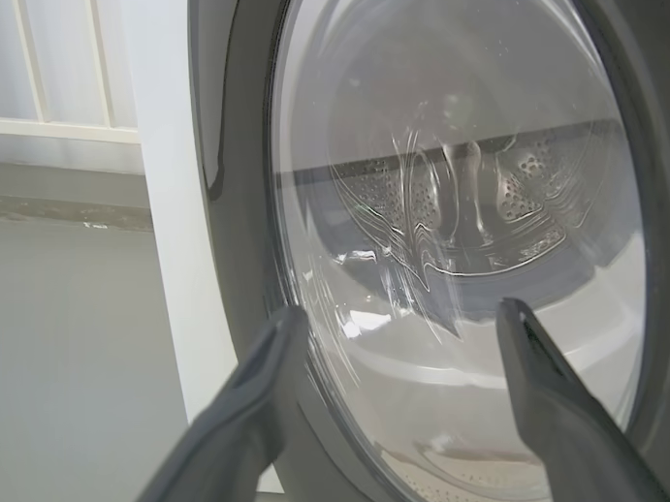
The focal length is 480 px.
Question: Work out how far the point at x=47, y=140 is from the camera's viewpoint. Answer in cm.
Answer: Around 141.2 centimetres.

Question: Need depth of the point at x=82, y=464 from the camera. Answer in cm.
Answer: About 65.9 centimetres.

Question: Verify: the point at x=178, y=37 has smaller depth from the camera than the point at x=67, y=464. (Y/N)
Answer: Y

Question: Please estimate how far the point at x=21, y=260 lies from the point at x=82, y=464. Answer in cm.
Answer: My estimate is 64.8 centimetres.

